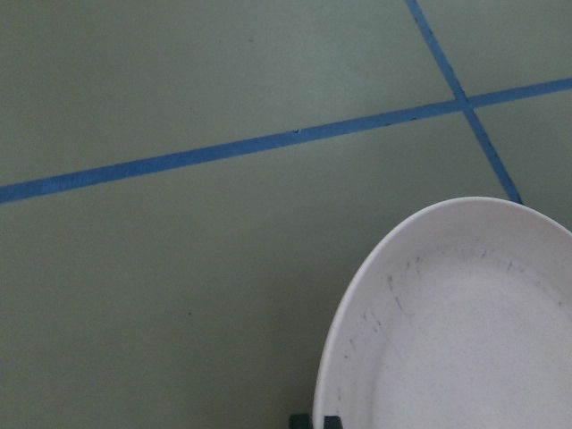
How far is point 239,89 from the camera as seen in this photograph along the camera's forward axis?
27.6 centimetres

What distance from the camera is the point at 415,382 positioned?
0.207 m

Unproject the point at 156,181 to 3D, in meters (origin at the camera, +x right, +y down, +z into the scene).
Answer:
(-0.075, -0.020, 0.242)

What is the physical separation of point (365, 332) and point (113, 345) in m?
0.124

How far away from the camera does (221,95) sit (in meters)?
0.271

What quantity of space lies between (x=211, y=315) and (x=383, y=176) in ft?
0.462

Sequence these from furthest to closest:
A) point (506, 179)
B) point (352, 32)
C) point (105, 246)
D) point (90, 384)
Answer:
1. point (352, 32)
2. point (506, 179)
3. point (105, 246)
4. point (90, 384)

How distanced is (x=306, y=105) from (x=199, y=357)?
6.78 inches

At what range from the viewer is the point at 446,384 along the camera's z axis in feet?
0.697

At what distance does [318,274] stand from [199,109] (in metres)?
0.128

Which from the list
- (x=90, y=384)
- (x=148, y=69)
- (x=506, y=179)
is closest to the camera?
(x=90, y=384)

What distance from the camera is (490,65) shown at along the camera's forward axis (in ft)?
1.087

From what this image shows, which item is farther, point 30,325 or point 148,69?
point 148,69

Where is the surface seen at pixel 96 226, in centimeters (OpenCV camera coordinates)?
(-10.3, 0.5, 22.6)

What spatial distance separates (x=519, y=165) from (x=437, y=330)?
0.155m

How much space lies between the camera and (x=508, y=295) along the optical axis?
23.6cm

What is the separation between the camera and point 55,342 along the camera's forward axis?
0.202 metres

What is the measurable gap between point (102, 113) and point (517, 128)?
0.292 m

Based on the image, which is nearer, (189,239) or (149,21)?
(189,239)

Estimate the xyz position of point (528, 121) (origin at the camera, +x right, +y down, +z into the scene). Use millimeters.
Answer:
(186, -74, 318)

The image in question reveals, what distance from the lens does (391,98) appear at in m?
0.298

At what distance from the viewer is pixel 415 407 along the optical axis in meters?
0.204
